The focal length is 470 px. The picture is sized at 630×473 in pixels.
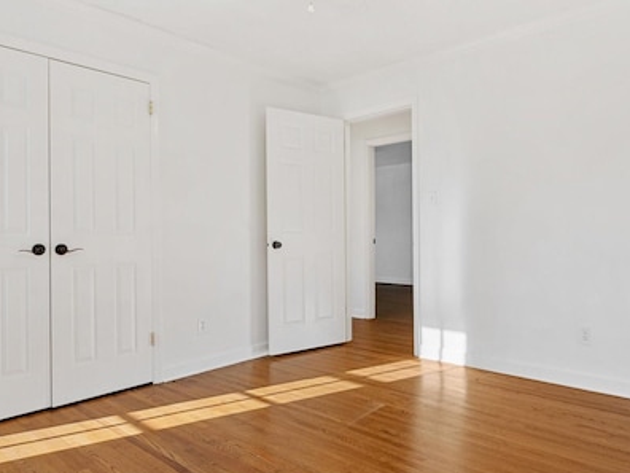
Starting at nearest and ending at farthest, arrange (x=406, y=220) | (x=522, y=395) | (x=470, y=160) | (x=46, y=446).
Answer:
(x=46, y=446)
(x=522, y=395)
(x=470, y=160)
(x=406, y=220)

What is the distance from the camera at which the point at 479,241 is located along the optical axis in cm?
380

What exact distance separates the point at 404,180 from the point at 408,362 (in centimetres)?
617

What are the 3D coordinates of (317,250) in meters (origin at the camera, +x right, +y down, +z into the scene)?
(0.04, 0.14, 4.68)

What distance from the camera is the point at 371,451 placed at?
238cm

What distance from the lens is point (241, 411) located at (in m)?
3.03

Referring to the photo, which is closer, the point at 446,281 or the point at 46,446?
the point at 46,446

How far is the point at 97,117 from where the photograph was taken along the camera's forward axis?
3.43 metres

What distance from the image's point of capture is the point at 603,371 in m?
3.11

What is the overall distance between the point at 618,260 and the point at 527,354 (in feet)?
3.16

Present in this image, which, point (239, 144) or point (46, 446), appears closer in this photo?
point (46, 446)

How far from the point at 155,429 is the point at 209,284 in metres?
1.44

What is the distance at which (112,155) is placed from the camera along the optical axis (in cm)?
349

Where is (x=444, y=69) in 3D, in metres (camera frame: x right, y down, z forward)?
(1.13, -1.44, 4.04)

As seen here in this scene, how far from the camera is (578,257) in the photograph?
10.7ft

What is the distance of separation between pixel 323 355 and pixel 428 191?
1.77 metres

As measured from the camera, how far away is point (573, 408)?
285 centimetres

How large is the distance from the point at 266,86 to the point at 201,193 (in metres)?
1.29

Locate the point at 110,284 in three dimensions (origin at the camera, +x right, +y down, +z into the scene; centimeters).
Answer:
(-142, 34, 347)

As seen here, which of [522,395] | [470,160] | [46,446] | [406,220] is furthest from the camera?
[406,220]

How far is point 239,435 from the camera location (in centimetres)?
266

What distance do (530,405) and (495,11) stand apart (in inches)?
107

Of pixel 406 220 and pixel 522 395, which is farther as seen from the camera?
pixel 406 220
